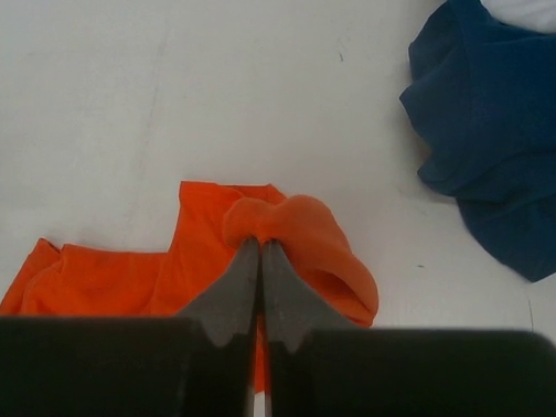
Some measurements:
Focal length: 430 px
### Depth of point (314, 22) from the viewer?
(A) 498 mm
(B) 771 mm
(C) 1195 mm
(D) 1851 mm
(A) 498 mm

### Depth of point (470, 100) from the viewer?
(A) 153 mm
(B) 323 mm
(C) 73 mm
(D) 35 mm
(B) 323 mm

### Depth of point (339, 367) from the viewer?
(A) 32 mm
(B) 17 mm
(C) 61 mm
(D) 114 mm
(A) 32 mm

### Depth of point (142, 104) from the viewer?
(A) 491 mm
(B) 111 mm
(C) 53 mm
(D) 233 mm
(A) 491 mm

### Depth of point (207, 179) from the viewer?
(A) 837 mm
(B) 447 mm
(B) 447 mm

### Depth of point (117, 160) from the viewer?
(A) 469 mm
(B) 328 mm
(A) 469 mm

